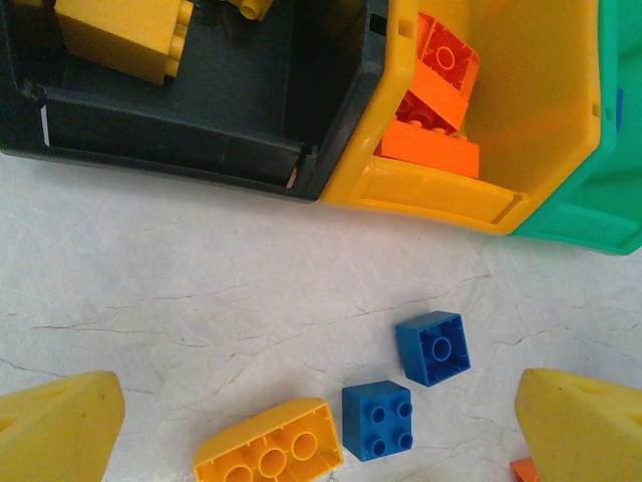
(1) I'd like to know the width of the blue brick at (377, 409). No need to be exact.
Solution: ~36 mm
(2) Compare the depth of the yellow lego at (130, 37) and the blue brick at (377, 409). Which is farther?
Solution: the blue brick
